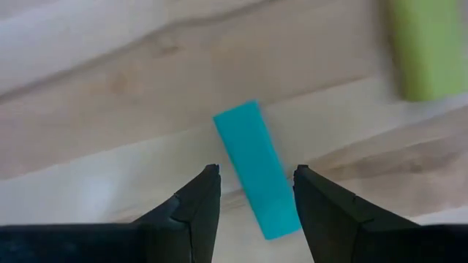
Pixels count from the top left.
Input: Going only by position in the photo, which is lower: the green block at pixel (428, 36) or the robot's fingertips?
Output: In the photo, the robot's fingertips appear lower than the green block at pixel (428, 36).
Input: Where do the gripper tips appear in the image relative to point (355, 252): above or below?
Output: The gripper tips appear above point (355, 252) in the image.
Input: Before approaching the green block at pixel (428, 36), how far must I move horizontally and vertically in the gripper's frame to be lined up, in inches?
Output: Go 3.3 in right and 2.4 in up.
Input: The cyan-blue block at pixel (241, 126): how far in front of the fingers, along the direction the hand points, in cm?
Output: 2.3 cm from the fingertips.
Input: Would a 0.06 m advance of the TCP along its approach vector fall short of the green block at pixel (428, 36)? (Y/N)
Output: N
